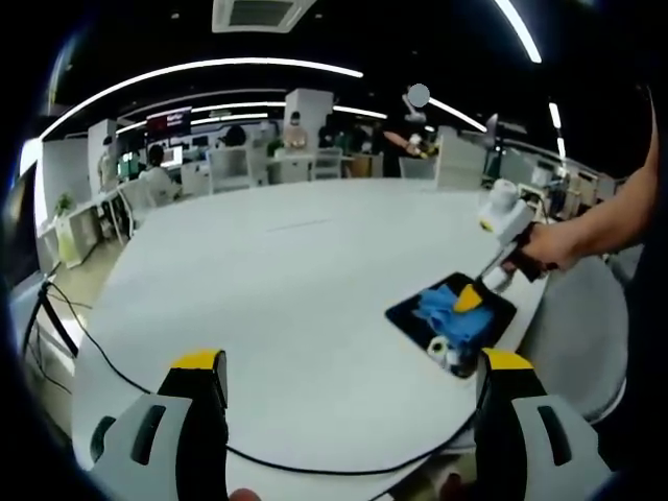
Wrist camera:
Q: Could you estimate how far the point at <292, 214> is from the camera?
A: It's about 0.699 m away.
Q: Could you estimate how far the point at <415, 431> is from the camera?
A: It's about 0.163 m away.
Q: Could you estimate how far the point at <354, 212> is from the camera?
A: It's about 0.743 m away.
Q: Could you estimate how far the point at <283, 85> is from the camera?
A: It's about 2.580 m away.
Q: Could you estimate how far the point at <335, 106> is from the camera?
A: It's about 3.022 m away.
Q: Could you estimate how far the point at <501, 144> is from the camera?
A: It's about 1.570 m away.
